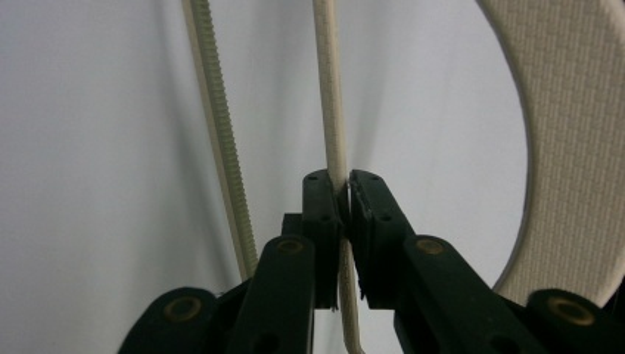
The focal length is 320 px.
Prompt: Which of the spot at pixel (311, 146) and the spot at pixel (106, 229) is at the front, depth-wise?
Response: The spot at pixel (106, 229).

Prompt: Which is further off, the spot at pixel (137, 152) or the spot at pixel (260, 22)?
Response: The spot at pixel (260, 22).

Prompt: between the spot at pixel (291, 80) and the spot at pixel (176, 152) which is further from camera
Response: The spot at pixel (291, 80).

